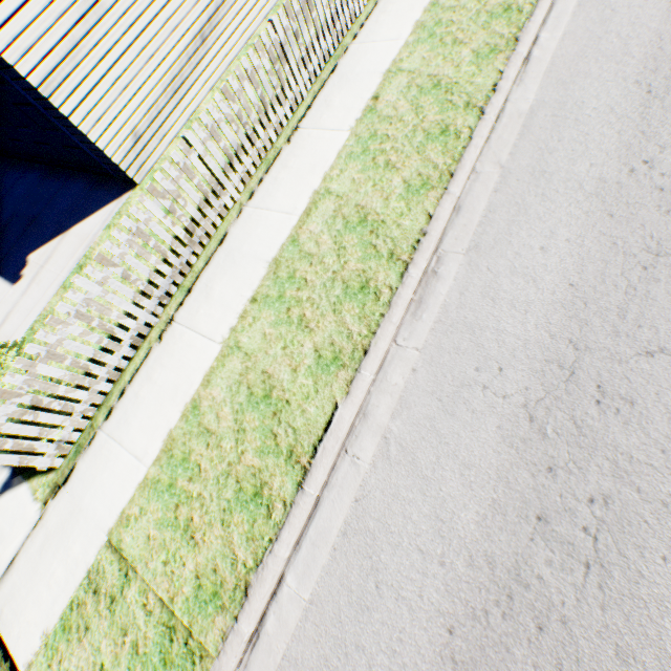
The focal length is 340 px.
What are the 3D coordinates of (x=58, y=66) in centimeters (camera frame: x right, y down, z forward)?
(-459, -445, 555)

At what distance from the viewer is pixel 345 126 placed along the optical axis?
18.3 feet

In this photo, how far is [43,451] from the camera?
4.48m

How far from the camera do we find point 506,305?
3654mm

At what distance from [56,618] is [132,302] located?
4241 millimetres

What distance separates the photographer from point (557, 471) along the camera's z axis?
2.94 m

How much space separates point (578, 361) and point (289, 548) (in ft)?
11.0

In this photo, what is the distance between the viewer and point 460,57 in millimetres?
5316

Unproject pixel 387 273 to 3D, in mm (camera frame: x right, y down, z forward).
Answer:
(647, -777, 4180)

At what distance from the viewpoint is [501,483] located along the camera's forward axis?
3.04m

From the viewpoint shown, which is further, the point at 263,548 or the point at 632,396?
the point at 263,548

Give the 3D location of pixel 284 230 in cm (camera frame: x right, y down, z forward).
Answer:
(-77, -159, 508)

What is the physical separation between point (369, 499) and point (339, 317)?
2053 millimetres

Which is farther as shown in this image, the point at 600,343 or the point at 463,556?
the point at 600,343

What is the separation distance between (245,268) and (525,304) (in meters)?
3.73

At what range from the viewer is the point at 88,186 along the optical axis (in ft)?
26.0

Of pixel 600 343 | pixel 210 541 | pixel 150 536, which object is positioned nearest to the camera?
pixel 600 343

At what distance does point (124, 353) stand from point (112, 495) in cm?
193

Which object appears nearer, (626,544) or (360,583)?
(626,544)

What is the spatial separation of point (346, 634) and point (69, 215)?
9.45 metres

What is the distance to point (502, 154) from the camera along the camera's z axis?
446cm

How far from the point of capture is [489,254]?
3.96 meters

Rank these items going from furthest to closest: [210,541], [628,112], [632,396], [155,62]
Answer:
[155,62]
[628,112]
[210,541]
[632,396]
